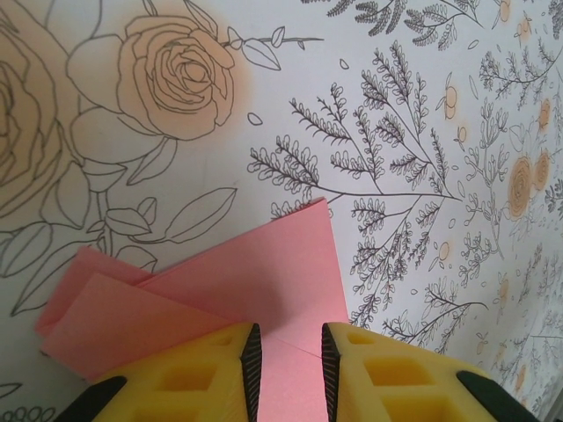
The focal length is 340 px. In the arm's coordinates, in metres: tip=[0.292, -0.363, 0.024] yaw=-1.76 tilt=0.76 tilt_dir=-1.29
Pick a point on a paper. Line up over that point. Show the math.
Paper: pixel (276, 279)
Where the gripper would land: (273, 326)
Offset right in the picture ≈ 0.001 m
Offset up in the picture ≈ 0.014 m
Picture right, in the arm's axes = (cos(yaw), sin(yaw)) = (cos(-1.76), sin(-1.76)) = (-0.188, -0.982)
Picture up, in the arm's axes = (-sin(yaw), cos(yaw)) = (0.982, -0.188)
Move = offset right × picture right + offset up × picture up = 0.001 × (-0.188, -0.982) + 0.014 × (0.982, -0.188) = (0.014, -0.004) m
Target = tip + move = (0.292, -0.363) + (0.014, -0.004) = (0.306, -0.367) m
Distance to move = √(0.014² + (-0.004)²) = 0.015 m
Lined up before the move (within 0.02 m)? 0.015 < 0.02, so yes
